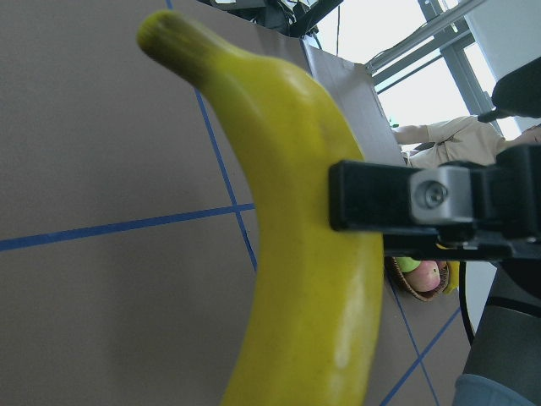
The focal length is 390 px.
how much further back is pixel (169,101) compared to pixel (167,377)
148 mm

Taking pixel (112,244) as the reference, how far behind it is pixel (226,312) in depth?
84 mm

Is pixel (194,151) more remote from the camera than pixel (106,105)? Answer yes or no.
yes

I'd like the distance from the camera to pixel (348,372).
122 mm

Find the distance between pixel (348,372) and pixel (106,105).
475 mm

